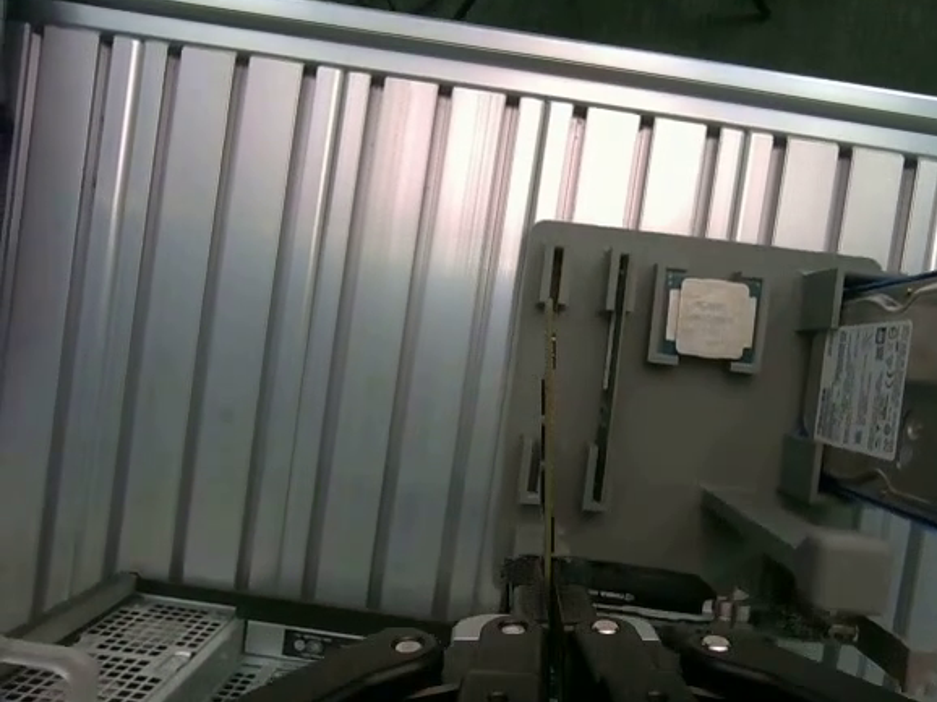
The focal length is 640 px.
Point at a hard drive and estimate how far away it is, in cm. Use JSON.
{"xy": [924, 383], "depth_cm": 25.7}
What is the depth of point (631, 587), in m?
0.301
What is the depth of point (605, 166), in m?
0.373
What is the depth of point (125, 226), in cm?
37.1
